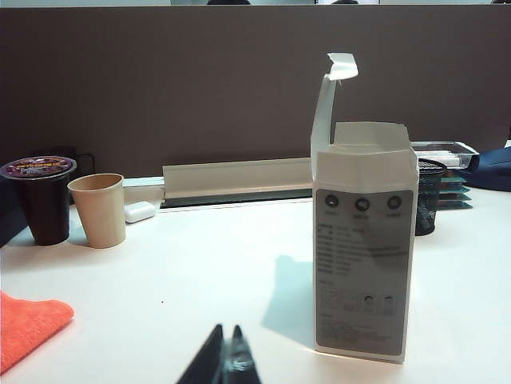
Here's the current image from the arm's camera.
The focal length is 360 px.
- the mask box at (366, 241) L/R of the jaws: Right.
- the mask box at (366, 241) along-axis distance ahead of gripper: 6.5 in.
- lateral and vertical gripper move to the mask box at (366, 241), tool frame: Right: 3.5 in / down: 3.5 in.
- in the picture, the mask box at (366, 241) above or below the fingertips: Above.
